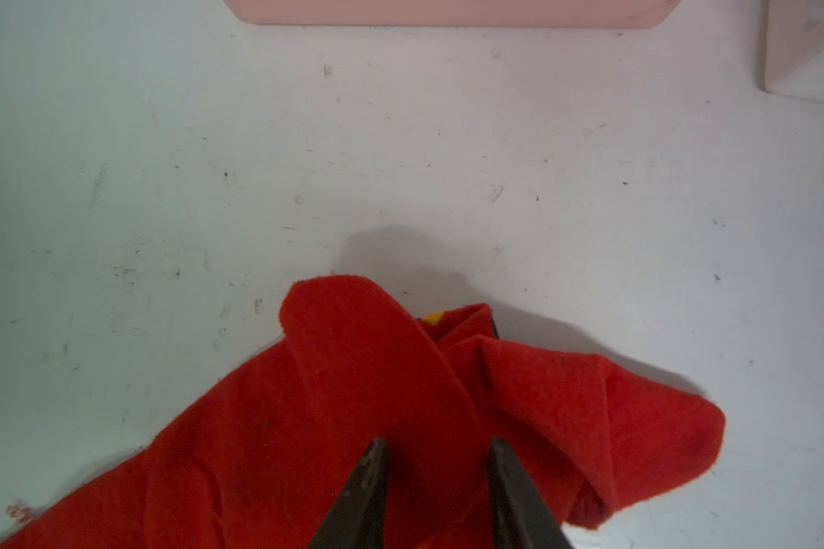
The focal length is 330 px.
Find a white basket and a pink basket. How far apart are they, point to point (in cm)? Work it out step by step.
White basket: at (813, 66), depth: about 12.7 cm
Pink basket: at (371, 2), depth: about 13.6 cm
Difference in the image plane: about 17.4 cm
Depth difference = 13.6 - 12.7 = 0.9 cm
Total distance = sqrt(difference in the image plane^2 + depth difference^2) = sqrt(17.4^2 + 0.9^2) = 17.4 cm
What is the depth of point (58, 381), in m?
0.133
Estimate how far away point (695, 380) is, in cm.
13.2
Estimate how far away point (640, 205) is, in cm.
14.0
